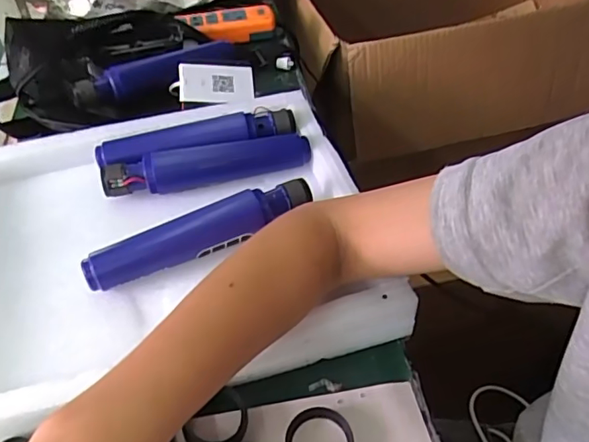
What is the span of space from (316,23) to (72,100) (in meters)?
0.375

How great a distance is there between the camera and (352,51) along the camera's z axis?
0.727m

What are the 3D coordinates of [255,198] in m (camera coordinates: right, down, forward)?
(-0.032, -0.018, 0.434)

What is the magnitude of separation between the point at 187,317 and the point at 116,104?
388 mm

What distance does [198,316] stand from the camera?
0.282 m

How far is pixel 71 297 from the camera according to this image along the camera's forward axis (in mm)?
418

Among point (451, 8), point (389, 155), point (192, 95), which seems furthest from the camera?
point (451, 8)

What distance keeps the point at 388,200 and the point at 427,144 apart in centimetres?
48.0

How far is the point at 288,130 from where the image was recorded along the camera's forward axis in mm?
516

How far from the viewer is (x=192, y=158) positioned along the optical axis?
1.578 feet

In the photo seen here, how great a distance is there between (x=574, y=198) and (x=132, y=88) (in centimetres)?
47.3

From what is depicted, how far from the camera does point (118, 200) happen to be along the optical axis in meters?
0.483

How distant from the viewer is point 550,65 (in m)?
0.784

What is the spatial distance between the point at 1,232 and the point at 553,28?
2.456 ft

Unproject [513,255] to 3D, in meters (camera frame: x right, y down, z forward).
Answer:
(0.126, 0.020, 0.303)

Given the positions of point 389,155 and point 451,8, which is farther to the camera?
point 451,8

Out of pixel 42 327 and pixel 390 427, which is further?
pixel 42 327

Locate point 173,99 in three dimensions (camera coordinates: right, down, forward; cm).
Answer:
(-14.2, -14.2, 61.8)

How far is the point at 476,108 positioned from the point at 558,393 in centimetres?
55.8

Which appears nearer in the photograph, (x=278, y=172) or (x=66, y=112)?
(x=278, y=172)

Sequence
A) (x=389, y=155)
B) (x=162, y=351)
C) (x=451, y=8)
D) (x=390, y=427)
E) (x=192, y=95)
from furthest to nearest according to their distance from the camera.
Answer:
(x=451, y=8) > (x=389, y=155) > (x=192, y=95) > (x=390, y=427) > (x=162, y=351)

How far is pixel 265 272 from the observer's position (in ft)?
1.030

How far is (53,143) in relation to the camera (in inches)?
20.18
